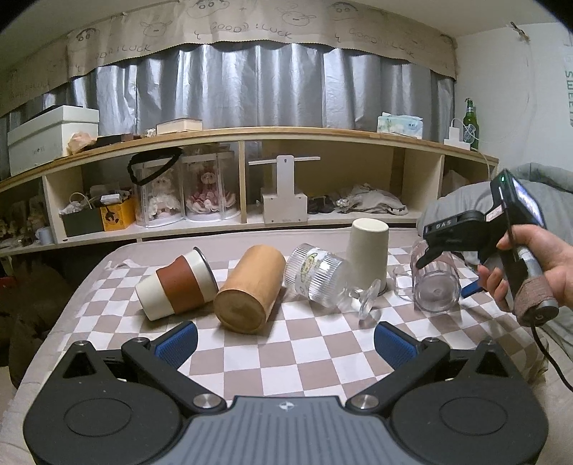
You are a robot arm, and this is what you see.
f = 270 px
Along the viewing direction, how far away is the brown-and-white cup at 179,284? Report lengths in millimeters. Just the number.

327

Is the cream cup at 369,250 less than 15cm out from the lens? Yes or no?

no

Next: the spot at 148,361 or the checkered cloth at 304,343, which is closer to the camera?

spot at 148,361

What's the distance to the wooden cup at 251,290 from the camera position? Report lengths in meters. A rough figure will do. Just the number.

0.30

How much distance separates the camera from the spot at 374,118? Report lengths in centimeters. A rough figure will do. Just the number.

100

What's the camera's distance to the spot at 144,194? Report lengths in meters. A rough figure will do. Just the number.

0.75

